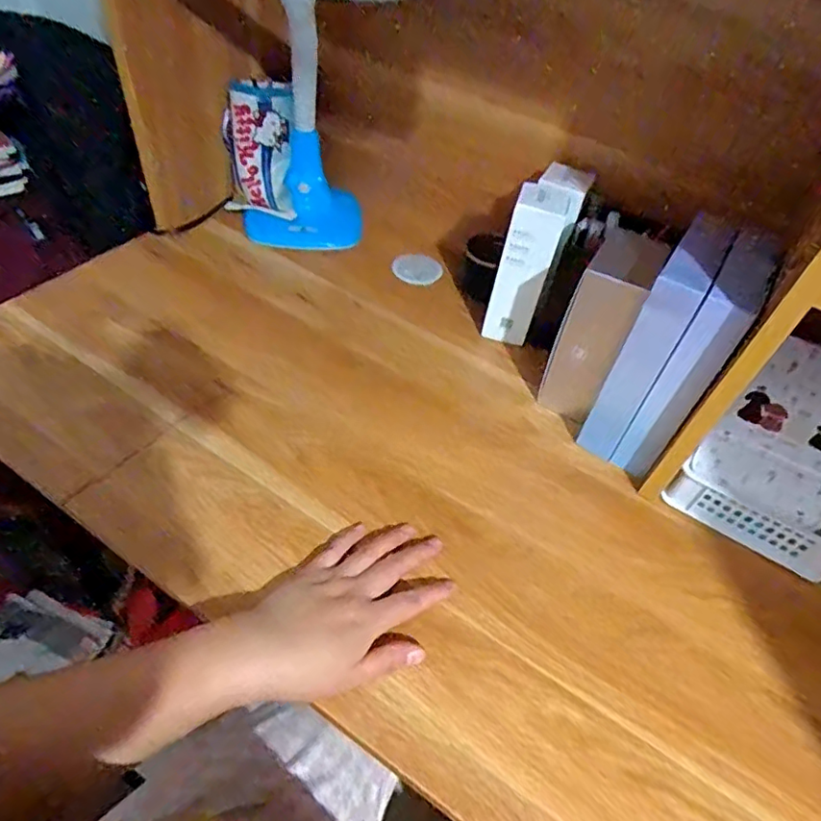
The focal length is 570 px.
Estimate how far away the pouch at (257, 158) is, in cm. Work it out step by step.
Opposite edges: (256, 79), (259, 211)
Physical span ~ 16.5 cm
Span in the image = sqrt((259 - 256)**2 + (211 - 79)**2) = 132 px
Distance = focal length * physical span / span in the image = 570 * 16.5 / 132 = 71.2 cm
